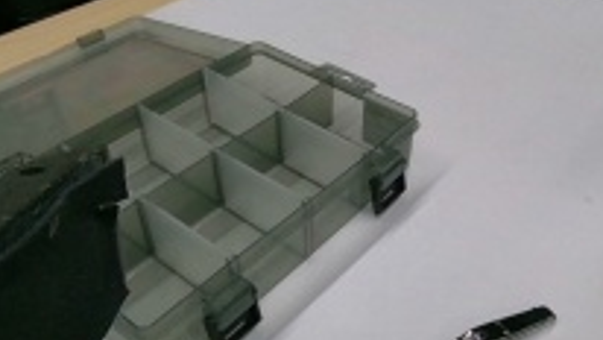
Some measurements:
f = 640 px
For point 36,203 versus point 147,253, the deeper object is point 147,253.
Relative to the camera, point 221,209 sits at a depth of 14.3 inches.
Of point 323,68 and point 554,247, the more distant from the viewpoint is point 323,68.
The actual distance between point 323,68 and point 221,209 is close to 4.4 inches.
The scene depth at point 502,271 is 12.7 inches.
